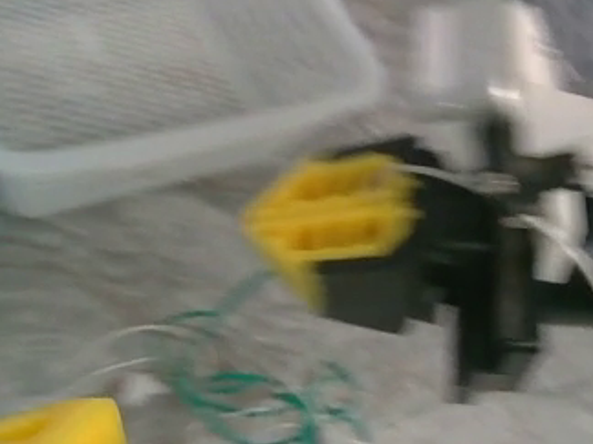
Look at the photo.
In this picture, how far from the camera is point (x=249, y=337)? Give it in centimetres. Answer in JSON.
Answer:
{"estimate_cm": 45.0}
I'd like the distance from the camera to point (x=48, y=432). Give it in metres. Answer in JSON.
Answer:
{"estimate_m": 0.085}
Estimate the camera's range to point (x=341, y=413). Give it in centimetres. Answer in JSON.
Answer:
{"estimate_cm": 44.2}
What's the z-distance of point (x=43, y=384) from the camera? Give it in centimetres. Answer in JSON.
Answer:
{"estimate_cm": 39.5}
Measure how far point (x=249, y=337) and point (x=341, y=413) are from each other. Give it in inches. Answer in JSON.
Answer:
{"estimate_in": 2.8}
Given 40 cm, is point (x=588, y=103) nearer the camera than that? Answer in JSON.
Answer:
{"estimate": true}
